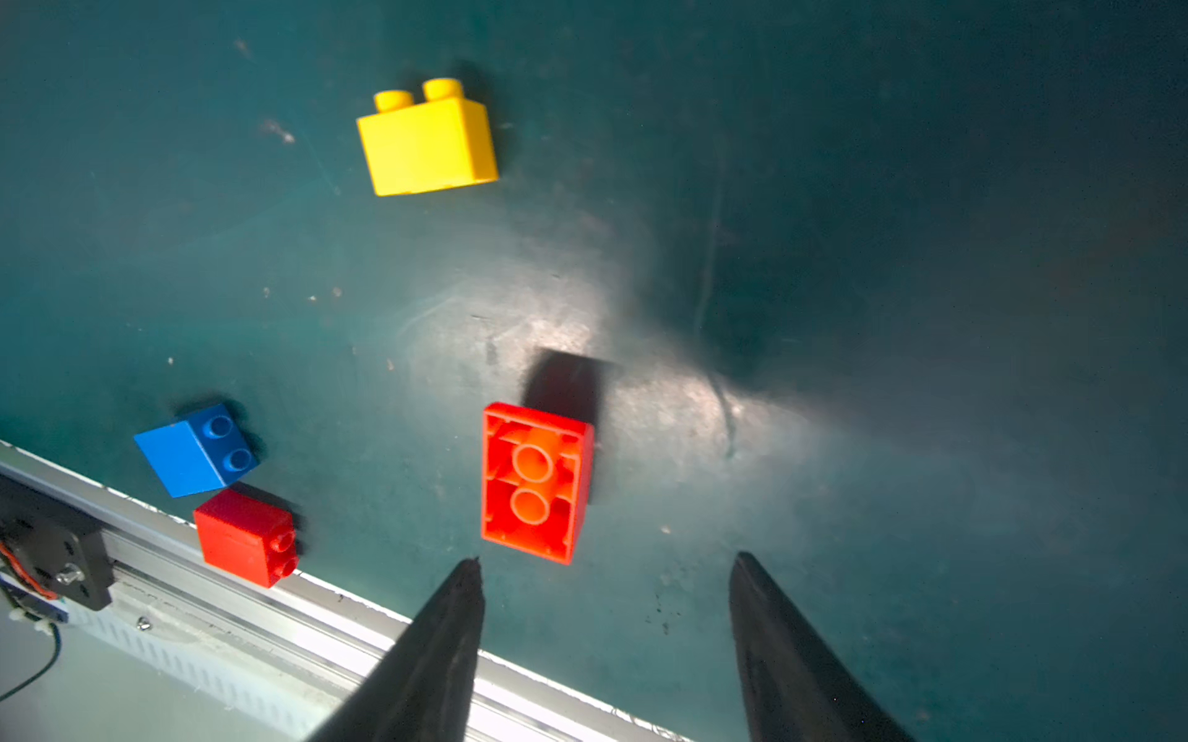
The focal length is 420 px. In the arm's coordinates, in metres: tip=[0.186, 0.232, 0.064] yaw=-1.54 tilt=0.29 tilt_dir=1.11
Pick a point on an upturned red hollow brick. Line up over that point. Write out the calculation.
Upturned red hollow brick: pixel (536, 480)
Spot straight below the gripper: (630, 448)
Offset right in the image ≈ -0.025 m
Offset up in the image ≈ 0.000 m
Image right, in the arm's axes = (cos(yaw), sin(yaw)) = (cos(-1.54), sin(-1.54)) = (0.031, -1.000)
Image up, in the arm's axes = (-sin(yaw), cos(yaw)) = (1.000, 0.031)
Move = offset right * image right + offset up * image up = -0.025 * (0.031, -1.000) + 0.000 * (1.000, 0.031) = (-0.001, 0.025) m
Goal = tip + move = (0.186, 0.232) + (-0.001, 0.025) = (0.185, 0.257) m
Length of the move = sqrt((-0.001)^2 + 0.025^2) = 0.025 m
Lined up already (within 0.02 m)? 0.025 >= 0.02, so no
